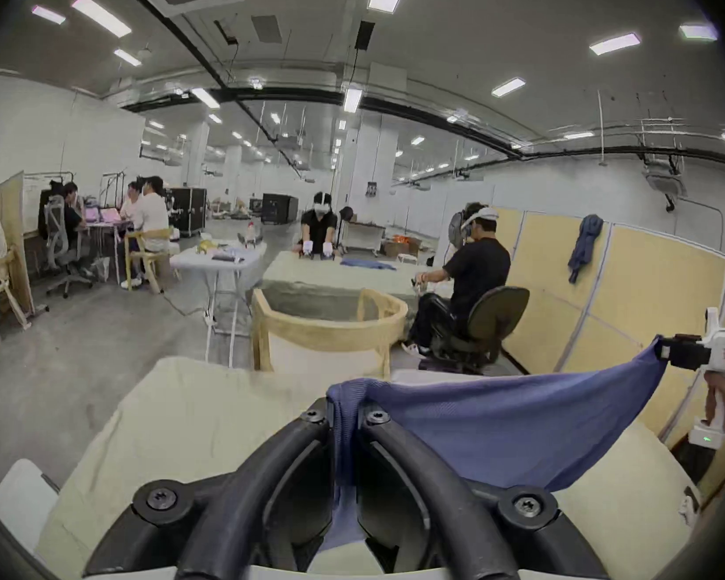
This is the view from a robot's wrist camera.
Query: In the actual world, the spot at pixel <267, 360> is how far from the spot at pixel <278, 116>, in metres? Leave out the unit.
Result: 7.95
Query: If I'm looking through this camera, how far away is the spot at pixel <278, 116>, in metres? Leave out the unit.
Result: 6.11
Query: What depth does the camera see the spot at pixel <267, 360> at, in metres? Leave out the unit.
Result: 0.82
